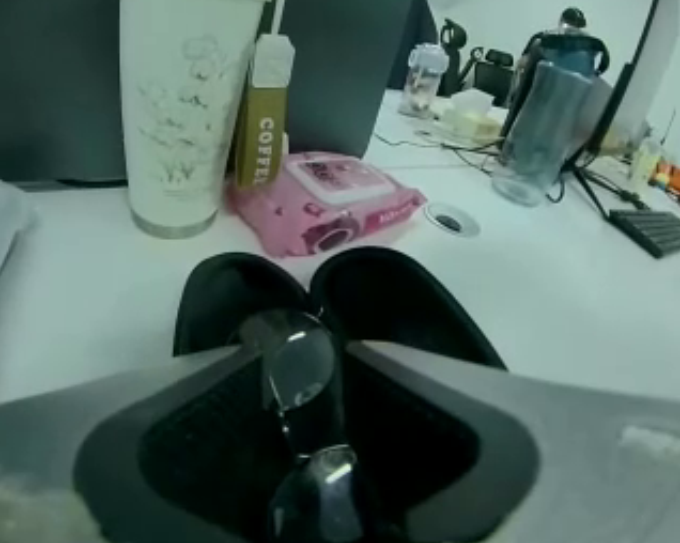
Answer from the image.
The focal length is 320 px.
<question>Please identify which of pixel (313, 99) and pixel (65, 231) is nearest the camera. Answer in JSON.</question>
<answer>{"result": "pixel (65, 231)"}</answer>
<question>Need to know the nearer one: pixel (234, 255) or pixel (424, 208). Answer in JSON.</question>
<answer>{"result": "pixel (234, 255)"}</answer>
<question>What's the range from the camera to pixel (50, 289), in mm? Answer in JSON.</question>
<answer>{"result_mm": 145}</answer>
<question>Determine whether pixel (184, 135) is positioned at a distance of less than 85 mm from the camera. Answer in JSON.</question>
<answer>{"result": false}</answer>
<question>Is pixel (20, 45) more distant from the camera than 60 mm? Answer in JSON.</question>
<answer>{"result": true}</answer>
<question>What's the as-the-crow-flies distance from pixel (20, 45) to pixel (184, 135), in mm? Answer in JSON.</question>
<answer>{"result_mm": 137}</answer>
